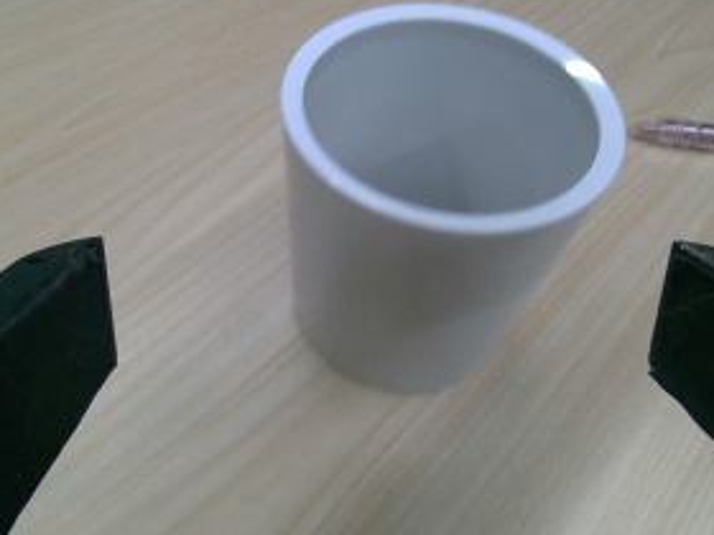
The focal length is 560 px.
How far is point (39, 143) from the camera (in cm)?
25.9
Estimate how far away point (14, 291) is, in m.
0.064
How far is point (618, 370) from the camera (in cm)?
19.8
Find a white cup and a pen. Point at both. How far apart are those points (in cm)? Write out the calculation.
White cup: pixel (452, 121), depth ≈ 18.7 cm
Pen: pixel (674, 133), depth ≈ 27.0 cm
Offset across the image ≈ 12.8 cm
Depth offset = 27.0 - 18.7 = 8.3 cm
Distance = √(offset across the image² + depth offset²) = √(12.8² + 8.3²) = 15.3 cm
